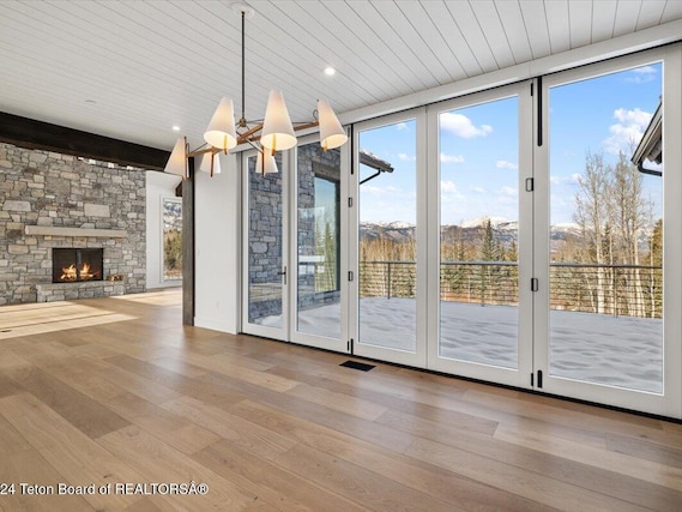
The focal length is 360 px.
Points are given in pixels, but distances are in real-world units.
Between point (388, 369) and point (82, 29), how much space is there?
3750mm

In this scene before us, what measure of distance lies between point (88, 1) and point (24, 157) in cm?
831

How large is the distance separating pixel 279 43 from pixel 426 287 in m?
2.45

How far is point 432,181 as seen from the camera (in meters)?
3.50

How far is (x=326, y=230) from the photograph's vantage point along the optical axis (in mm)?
4353

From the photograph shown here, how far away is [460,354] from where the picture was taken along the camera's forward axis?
136 inches

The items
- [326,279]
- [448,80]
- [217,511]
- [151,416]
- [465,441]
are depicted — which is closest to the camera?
[217,511]

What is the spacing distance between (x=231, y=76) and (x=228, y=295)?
3.12m

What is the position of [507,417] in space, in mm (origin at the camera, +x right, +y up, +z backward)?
(1205, -1168, -2550)

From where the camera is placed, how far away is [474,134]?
3.35m

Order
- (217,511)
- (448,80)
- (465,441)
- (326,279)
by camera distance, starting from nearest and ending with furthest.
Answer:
(217,511), (465,441), (448,80), (326,279)

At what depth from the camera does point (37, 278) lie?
870cm

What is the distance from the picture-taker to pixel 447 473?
194cm

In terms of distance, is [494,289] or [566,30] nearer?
[566,30]

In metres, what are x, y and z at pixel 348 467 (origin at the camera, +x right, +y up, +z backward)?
(0.04, -1.18, -2.02)

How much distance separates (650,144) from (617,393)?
188 centimetres

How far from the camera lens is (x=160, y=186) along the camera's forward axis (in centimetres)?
1122

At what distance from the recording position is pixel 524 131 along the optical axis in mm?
3008

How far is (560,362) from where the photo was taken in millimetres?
2939

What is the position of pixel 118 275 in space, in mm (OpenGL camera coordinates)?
(-6081, -524, -10048)

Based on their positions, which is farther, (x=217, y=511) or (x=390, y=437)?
(x=390, y=437)

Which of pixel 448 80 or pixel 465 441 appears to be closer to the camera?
pixel 465 441

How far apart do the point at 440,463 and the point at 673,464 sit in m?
1.31
